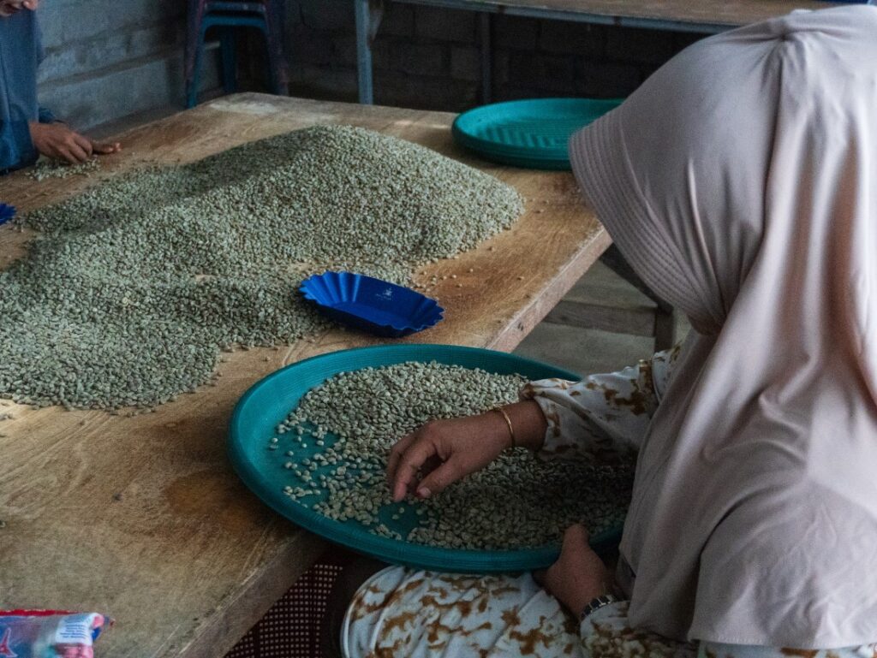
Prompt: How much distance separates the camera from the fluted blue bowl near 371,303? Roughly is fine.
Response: 7 ft, roughly.

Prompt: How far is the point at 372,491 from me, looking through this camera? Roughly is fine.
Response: It's roughly 6 ft from the lens.

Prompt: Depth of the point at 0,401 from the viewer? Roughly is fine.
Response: Somewhere near 6 ft.

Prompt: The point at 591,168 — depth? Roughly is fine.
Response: 5 ft from the camera.

